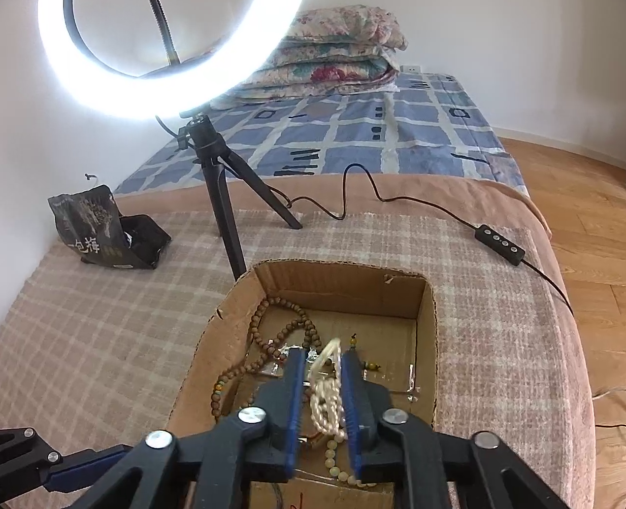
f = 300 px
larger camera distance pixel <176, 431> or pixel <157, 327> ... Pixel <157, 327>
real distance pixel <157, 327> to pixel <429, 270> ... 32.3 centimetres
sensor-to-pixel <273, 159> distance ... 62.0 centimetres
